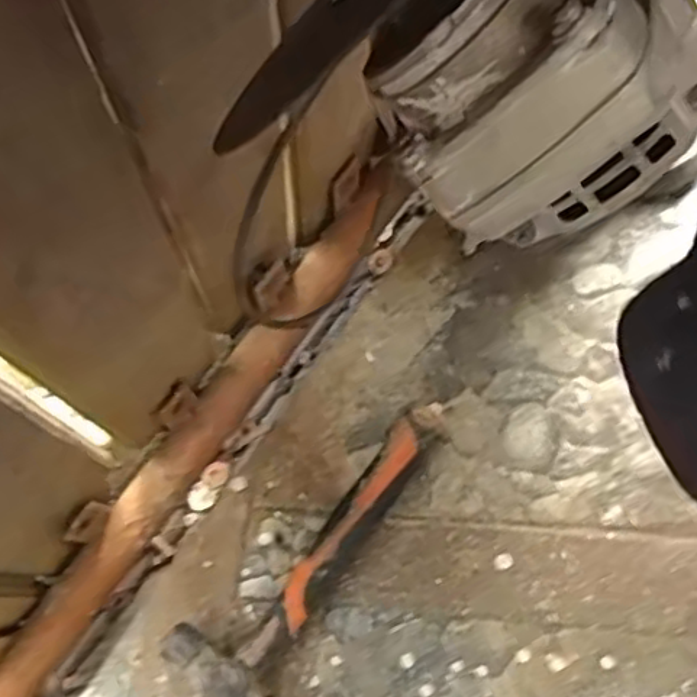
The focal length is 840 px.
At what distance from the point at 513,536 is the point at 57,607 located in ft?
1.180

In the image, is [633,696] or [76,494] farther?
[76,494]

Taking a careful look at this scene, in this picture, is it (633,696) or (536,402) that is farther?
(536,402)

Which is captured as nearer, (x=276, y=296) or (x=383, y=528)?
(x=383, y=528)

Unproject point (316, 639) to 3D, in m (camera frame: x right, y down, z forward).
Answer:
(-0.024, 0.219, 0.624)

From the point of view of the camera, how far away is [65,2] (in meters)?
0.317

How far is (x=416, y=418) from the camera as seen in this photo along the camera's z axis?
25.74 inches

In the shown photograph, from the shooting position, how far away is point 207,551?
0.670 m

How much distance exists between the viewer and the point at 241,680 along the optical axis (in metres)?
0.589

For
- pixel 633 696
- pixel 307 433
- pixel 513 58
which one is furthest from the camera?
pixel 307 433

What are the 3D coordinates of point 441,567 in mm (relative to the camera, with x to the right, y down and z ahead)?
(70, 165, 628)

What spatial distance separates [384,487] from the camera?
637mm

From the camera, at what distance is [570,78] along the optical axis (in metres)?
0.153

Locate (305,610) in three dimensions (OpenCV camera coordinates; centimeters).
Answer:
(-3.2, 19.5, 61.7)

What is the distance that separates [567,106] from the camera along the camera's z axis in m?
0.155

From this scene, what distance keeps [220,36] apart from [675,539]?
1.491 feet

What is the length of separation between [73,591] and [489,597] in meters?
0.324

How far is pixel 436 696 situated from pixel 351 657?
0.224 ft

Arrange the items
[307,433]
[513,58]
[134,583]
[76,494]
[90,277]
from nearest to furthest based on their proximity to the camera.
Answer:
[513,58], [90,277], [76,494], [307,433], [134,583]

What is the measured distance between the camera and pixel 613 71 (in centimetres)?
15.2

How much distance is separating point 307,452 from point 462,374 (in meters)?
0.142

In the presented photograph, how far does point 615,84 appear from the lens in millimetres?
153

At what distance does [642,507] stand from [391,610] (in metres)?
0.200
